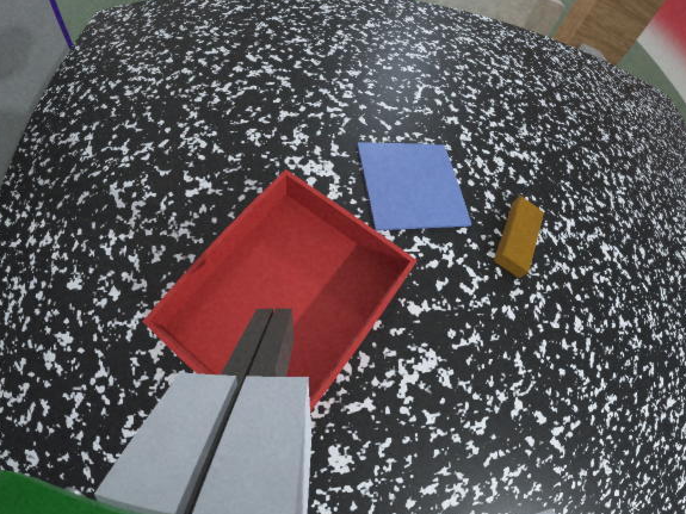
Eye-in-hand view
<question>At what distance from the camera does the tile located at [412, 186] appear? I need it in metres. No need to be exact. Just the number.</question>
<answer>0.29</answer>
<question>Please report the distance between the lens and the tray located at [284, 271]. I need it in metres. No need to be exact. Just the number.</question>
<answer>0.25</answer>
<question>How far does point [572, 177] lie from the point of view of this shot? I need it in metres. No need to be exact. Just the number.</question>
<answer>0.34</answer>
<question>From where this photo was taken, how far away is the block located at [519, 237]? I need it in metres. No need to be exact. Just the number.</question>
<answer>0.27</answer>
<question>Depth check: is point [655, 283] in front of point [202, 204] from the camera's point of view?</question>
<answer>no</answer>
